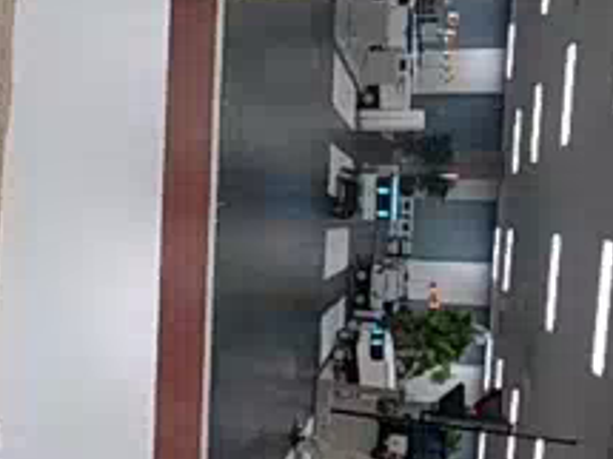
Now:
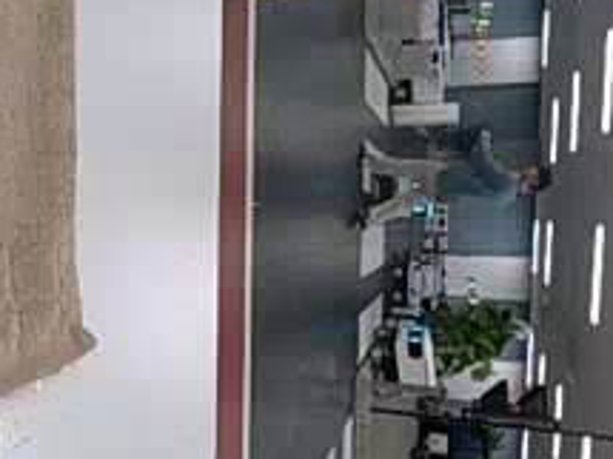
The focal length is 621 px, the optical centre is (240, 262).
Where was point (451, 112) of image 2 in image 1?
[417, 119]
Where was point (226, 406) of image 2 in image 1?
[185, 405]
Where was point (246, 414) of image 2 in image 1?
[205, 414]
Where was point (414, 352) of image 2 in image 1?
[376, 354]
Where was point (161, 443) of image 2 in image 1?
[94, 443]
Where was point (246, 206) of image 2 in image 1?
[210, 206]
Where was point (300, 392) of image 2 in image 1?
[261, 392]
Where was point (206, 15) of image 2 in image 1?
[153, 16]
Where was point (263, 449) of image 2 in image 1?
[222, 449]
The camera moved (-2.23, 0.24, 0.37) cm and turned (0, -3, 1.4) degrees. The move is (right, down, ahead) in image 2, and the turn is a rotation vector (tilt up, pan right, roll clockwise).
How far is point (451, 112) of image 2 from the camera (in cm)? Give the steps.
In image 1: (417, 119)
Lens distortion: small
Corrected for the turn = (417, 119) rotated by (0, 3, -1.4) degrees = (449, 112)
Disparity in x = 449 - 451 = -2 px, too small to triangulate
Depth by eye ~ 866.3 cm
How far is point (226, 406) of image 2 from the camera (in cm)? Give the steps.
In image 1: (185, 405)
Lens distortion: small
Corrected for the turn = (185, 405) rotated by (0, 3, -1.4) degrees = (221, 405)
Disparity in x = 221 - 226 = -5 px, too small to triangulate
Depth by eye ~ 299.5 cm
